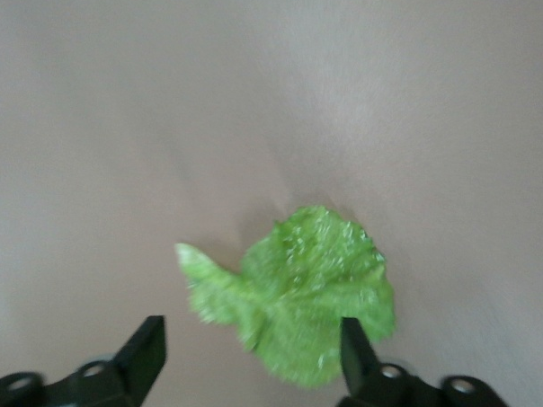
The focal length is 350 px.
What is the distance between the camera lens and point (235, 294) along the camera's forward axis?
266 millimetres

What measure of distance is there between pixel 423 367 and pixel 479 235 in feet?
0.326

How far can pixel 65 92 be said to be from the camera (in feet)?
1.022

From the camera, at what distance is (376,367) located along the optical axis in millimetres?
111

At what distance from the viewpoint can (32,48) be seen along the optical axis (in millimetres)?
319

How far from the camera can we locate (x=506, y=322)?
0.223 metres

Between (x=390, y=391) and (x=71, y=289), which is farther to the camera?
(x=71, y=289)

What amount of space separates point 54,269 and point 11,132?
5.37 inches

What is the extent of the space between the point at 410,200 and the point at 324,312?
9.9 cm

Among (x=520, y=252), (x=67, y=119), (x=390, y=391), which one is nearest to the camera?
(x=390, y=391)

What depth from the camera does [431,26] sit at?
8.93 inches

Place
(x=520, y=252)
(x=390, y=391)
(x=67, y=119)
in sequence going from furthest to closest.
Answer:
(x=67, y=119)
(x=520, y=252)
(x=390, y=391)

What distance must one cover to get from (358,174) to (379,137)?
2.9 centimetres

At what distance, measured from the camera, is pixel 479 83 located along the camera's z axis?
0.725 ft

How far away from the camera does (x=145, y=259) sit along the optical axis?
0.298 meters

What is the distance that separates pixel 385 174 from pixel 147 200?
0.191 meters

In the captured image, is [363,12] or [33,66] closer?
[363,12]

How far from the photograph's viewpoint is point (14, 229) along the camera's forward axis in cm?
33.7

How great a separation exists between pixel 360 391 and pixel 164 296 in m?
0.231

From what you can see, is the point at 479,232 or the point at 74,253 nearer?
the point at 479,232

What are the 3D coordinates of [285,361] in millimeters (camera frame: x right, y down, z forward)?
(10, 118, 257)

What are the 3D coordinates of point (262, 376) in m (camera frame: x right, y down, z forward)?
(-0.007, 0.138, 0.274)

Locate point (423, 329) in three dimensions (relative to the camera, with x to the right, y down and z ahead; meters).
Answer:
(0.106, 0.087, 0.238)
